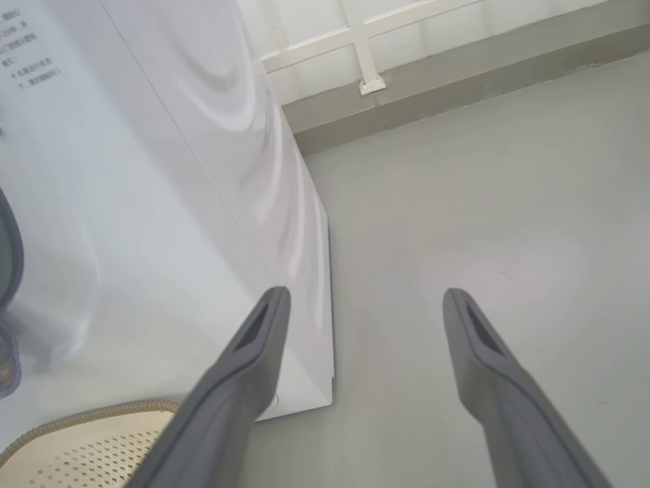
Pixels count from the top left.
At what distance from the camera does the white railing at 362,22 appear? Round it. 106 cm
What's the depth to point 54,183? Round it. 30 cm
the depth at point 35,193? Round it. 31 cm
